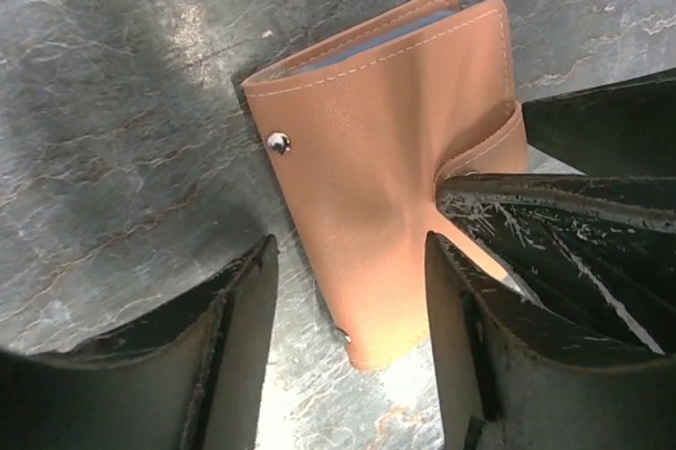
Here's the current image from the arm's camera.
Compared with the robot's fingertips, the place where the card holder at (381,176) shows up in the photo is higher.
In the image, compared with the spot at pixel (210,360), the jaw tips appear higher.
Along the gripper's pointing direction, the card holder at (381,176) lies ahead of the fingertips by 1.4 centimetres.
